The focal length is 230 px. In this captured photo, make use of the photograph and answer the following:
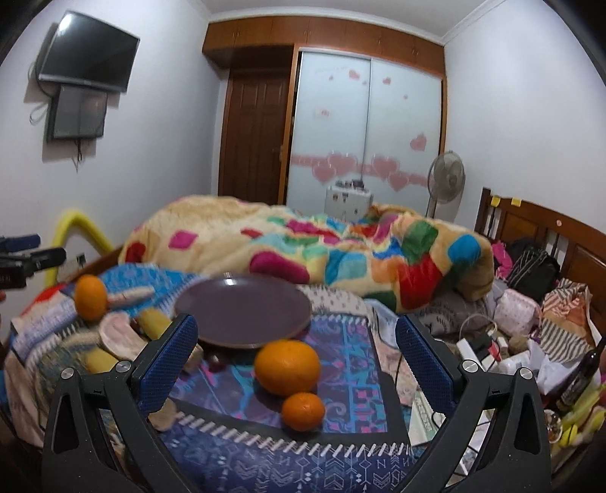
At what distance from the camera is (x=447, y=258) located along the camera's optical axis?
0.533m

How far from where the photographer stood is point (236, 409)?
0.175 meters

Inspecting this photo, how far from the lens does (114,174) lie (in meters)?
1.158

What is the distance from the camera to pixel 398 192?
2036mm

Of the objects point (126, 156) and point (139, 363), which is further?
point (126, 156)

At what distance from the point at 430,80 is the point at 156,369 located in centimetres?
272.5

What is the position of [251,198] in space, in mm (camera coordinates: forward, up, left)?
(2822, 655, 555)

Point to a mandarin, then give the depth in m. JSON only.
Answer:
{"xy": [303, 406], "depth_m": 0.161}

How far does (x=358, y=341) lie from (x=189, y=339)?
0.242m

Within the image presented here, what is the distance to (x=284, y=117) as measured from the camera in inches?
96.42

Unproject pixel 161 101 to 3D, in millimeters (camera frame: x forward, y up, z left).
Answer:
(1413, 1253, 1125)

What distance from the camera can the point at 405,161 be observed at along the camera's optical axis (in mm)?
1935

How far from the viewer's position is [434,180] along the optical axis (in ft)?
4.847

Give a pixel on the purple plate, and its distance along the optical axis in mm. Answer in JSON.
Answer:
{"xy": [242, 311], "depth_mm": 328}

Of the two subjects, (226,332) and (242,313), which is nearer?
(226,332)

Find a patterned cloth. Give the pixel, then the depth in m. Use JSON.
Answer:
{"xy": [341, 360], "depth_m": 0.251}

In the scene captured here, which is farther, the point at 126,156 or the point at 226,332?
the point at 126,156

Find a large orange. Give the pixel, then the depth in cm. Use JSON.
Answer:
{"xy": [287, 367], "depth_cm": 18.8}

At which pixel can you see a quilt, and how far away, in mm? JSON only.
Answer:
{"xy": [303, 243], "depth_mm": 781}

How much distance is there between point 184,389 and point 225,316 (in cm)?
13.6

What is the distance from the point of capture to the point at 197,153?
230.3 cm

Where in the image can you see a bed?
[549,224]

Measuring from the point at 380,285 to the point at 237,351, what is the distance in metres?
0.441
